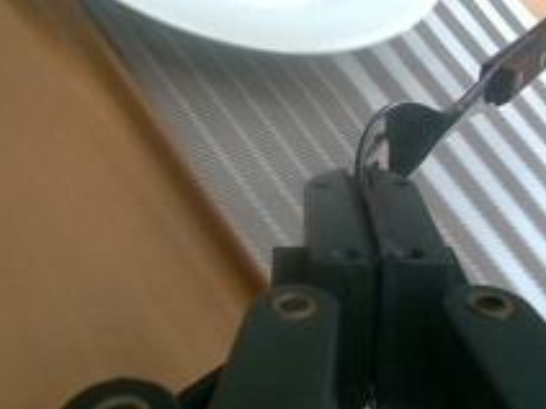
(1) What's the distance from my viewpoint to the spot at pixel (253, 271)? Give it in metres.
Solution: Roughly 0.188 m
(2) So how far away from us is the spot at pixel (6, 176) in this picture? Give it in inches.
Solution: Roughly 7.1 in
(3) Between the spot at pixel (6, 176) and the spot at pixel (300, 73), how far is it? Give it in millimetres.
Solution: Roughly 123 mm
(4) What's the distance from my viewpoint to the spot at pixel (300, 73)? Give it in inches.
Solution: Roughly 9.5 in
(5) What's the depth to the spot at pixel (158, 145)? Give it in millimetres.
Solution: Roughly 197 mm
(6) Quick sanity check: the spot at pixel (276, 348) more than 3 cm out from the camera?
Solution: Yes
